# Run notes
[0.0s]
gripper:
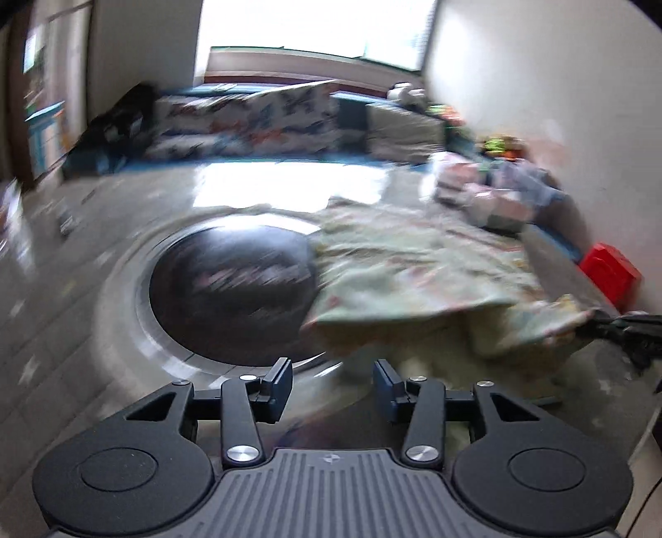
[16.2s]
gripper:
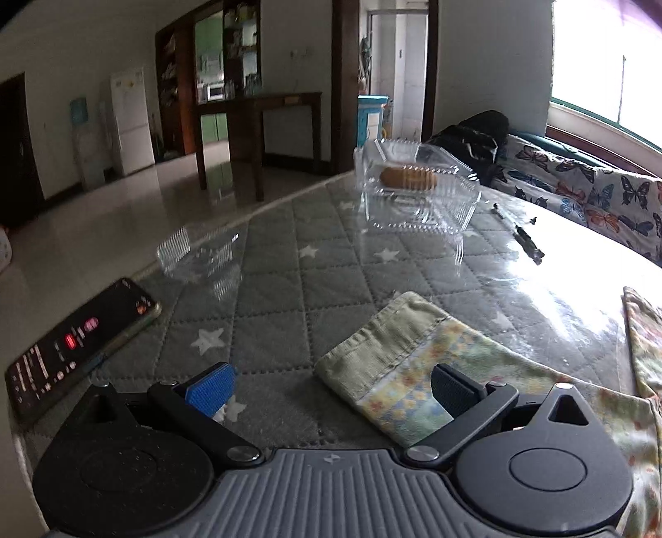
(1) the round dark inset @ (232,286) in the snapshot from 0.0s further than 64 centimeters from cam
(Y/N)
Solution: N
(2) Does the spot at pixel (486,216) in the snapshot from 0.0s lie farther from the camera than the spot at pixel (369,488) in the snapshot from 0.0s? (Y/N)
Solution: Y
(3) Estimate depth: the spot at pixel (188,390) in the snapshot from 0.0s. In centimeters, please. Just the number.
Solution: 8.8
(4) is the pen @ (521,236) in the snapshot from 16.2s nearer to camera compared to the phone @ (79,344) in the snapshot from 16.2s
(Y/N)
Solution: N
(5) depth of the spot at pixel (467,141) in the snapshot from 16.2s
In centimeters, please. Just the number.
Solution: 123.8
